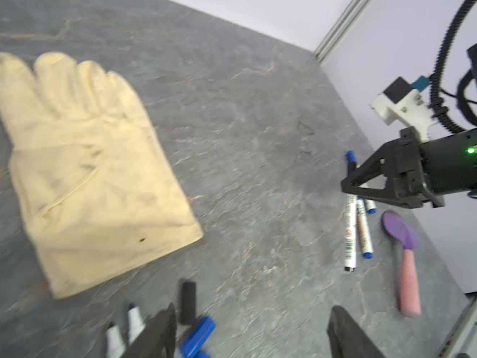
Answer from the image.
the cream glove at (104, 206) real-world length ... 0.24 m
viewer distance to the cream glove at (104, 206) ... 0.23 m
